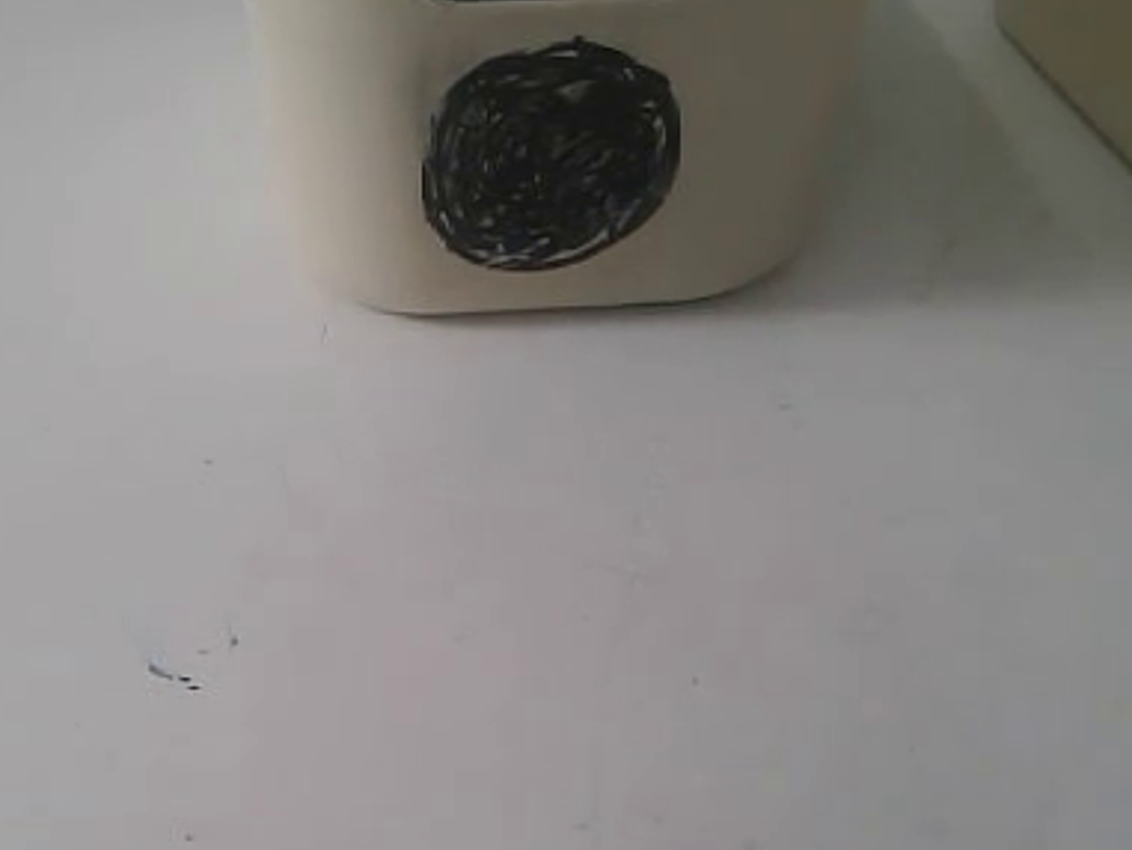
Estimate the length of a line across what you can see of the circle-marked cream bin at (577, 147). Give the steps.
Real size ≈ 14.9 cm
Opposite edges: (280, 148), (824, 148)
Apparent size = 824 - 280 = 544 px
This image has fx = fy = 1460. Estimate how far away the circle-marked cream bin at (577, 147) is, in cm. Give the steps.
Depth = focal length · real size / apparent size = 1460 · 14.9 / 544 = 40.0 cm
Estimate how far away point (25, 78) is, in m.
0.56
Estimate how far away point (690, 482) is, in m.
0.37
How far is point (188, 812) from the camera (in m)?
0.29
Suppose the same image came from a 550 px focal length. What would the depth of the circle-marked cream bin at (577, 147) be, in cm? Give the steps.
Depth = focal length · real size / apparent size = 550 · 14.9 / 544 = 15.1 cm
